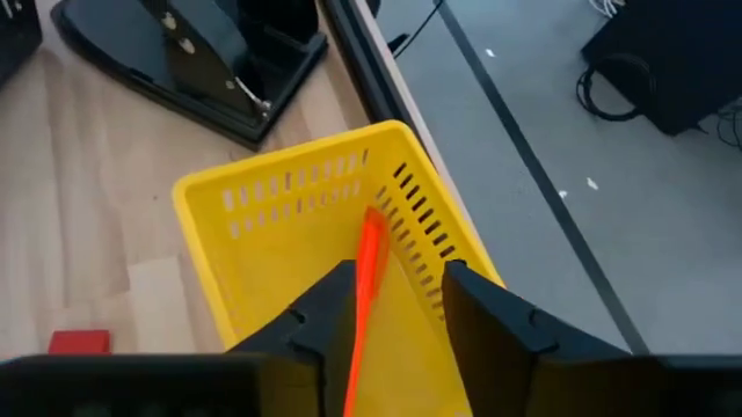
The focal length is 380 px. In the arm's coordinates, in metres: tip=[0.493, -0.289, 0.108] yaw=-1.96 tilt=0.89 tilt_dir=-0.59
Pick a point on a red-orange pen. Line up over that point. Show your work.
Red-orange pen: pixel (365, 289)
Going straight down, the gripper lands at: (341, 338)
Offset right in the picture ≈ 0.010 m
Offset up in the picture ≈ 0.023 m
Picture right, in the arm's axes = (cos(yaw), sin(yaw)) = (cos(-1.96), sin(-1.96)) = (-0.379, -0.925)
Picture up, in the arm's axes = (-sin(yaw), cos(yaw)) = (0.925, -0.379)
Move = offset right × picture right + offset up × picture up = 0.010 × (-0.379, -0.925) + 0.023 × (0.925, -0.379) = (0.017, -0.018) m
Goal = tip + move = (0.493, -0.289) + (0.017, -0.018) = (0.510, -0.307) m
Distance to move = √(0.017² + (-0.018)²) = 0.025 m
Already lined up (within 0.02 m)? 0.025 ≥ 0.02, so no
